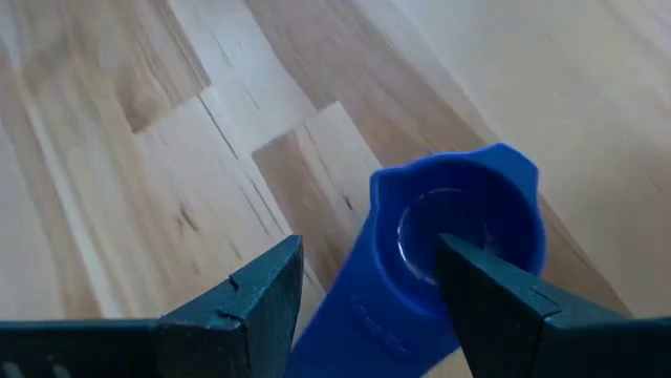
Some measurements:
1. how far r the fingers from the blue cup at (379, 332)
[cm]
Approximately 2.6 cm.
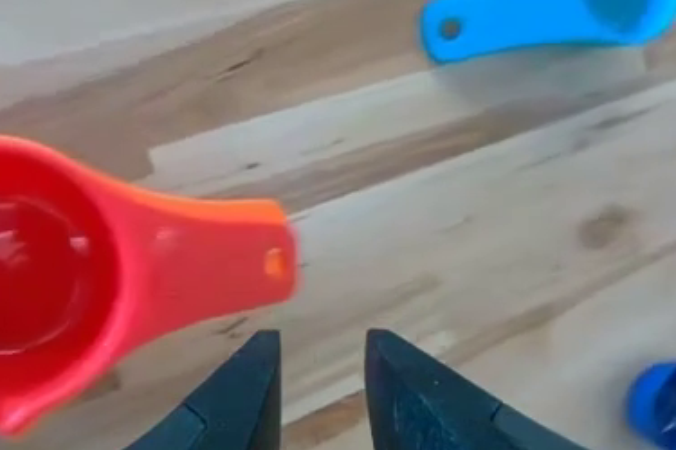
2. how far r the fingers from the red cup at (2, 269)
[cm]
Approximately 14.7 cm.
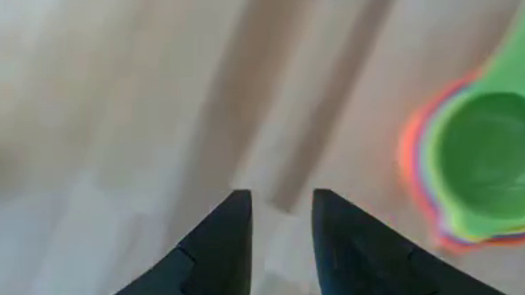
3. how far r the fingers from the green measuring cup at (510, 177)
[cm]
Approximately 17.0 cm.
